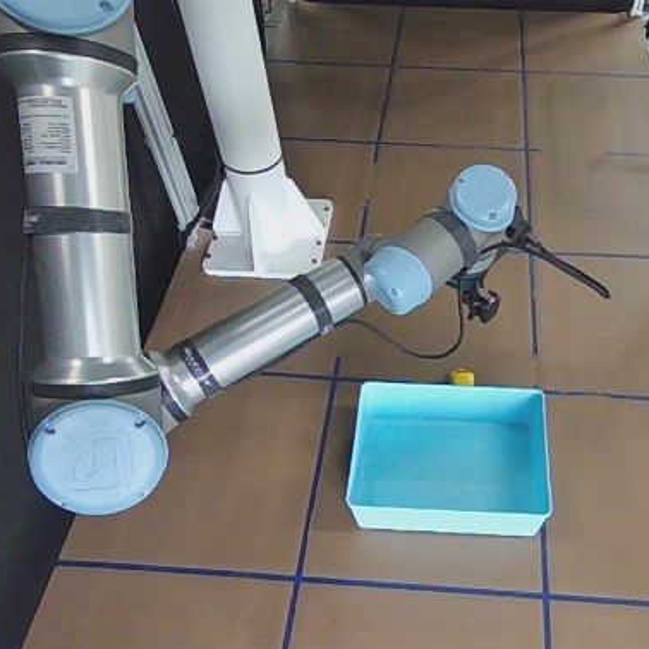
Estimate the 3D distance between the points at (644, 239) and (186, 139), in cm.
103.8
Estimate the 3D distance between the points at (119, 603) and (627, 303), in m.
1.13
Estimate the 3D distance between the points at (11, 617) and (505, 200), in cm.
106.9
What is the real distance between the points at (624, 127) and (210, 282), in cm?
120.4
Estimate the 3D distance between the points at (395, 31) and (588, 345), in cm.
139.5
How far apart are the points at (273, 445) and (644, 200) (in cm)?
109.4
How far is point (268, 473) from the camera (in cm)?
113.3
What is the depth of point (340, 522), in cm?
108.1
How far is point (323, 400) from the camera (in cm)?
122.4
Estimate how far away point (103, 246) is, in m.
0.58
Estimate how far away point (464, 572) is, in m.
1.03
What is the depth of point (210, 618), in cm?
98.6
